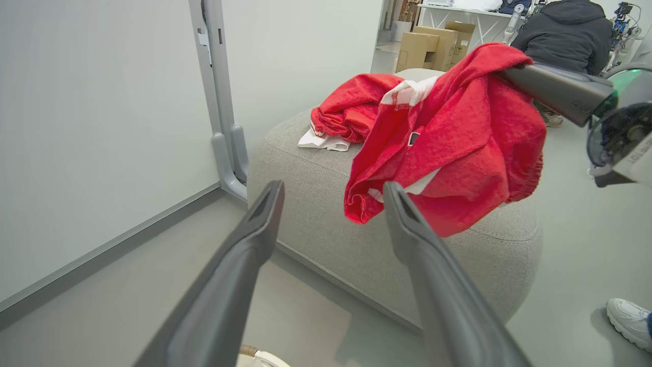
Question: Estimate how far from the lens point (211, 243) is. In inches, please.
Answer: 28 inches.

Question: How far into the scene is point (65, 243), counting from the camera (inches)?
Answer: 21 inches, roughly.

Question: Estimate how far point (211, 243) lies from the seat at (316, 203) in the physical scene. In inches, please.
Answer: Best guess: 17 inches.

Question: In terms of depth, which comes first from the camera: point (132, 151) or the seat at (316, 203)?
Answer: Going with the seat at (316, 203).

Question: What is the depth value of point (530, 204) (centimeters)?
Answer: Roughly 38 centimeters from the viewpoint.

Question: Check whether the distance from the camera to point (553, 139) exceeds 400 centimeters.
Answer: No.

